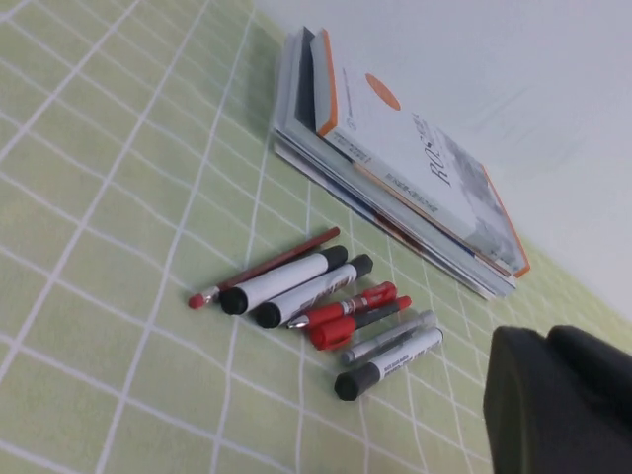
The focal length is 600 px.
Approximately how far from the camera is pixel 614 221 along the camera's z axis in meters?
0.861

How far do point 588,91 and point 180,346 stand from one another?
659 mm

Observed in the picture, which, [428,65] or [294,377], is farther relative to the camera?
[428,65]

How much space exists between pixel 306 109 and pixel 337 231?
10.8 cm

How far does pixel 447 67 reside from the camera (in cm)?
73.6

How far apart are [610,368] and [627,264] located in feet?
3.003

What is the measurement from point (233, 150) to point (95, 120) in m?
0.117

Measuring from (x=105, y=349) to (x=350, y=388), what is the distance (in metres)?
0.148

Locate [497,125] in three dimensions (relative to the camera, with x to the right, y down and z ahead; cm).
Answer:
(24.3, -15.5, 78.0)

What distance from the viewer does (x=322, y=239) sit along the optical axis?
44.6 centimetres

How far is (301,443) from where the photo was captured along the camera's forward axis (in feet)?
1.012

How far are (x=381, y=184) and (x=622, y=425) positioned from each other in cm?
43.7

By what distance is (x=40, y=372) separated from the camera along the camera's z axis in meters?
0.237

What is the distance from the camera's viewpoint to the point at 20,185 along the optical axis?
28.7cm

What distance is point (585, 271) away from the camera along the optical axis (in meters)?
0.904

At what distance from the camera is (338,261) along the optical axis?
427mm

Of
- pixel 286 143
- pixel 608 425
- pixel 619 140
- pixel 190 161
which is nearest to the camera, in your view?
pixel 608 425

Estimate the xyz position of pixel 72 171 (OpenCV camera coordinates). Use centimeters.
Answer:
(-12.5, -3.9, 31.7)

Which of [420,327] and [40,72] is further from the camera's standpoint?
[420,327]

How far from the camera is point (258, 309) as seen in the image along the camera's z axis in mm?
342

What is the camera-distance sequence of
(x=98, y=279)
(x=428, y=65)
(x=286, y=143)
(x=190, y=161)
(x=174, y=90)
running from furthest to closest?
(x=428, y=65), (x=286, y=143), (x=174, y=90), (x=190, y=161), (x=98, y=279)

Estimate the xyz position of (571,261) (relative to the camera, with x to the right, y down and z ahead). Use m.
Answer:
(0.387, 0.024, 0.894)

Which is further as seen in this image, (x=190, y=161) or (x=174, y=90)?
(x=174, y=90)
